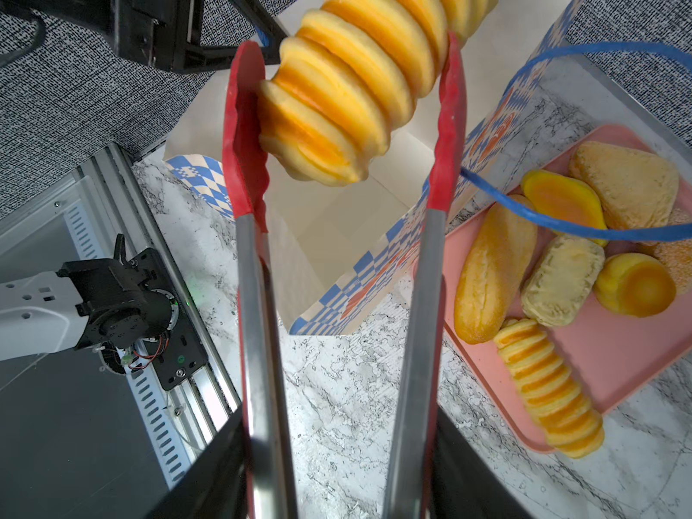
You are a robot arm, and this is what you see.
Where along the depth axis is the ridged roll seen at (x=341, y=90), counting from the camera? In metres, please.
Roughly 0.101 metres from the viewpoint.
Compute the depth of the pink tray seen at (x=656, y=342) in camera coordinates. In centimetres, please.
Close to 37.8 centimetres.
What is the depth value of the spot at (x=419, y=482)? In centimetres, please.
Somewhere near 7.0 centimetres.
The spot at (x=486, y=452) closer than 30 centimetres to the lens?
No
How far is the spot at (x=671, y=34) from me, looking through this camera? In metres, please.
About 0.399 metres from the camera.
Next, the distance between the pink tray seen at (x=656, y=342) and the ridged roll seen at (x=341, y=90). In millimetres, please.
Approximately 503 millimetres.
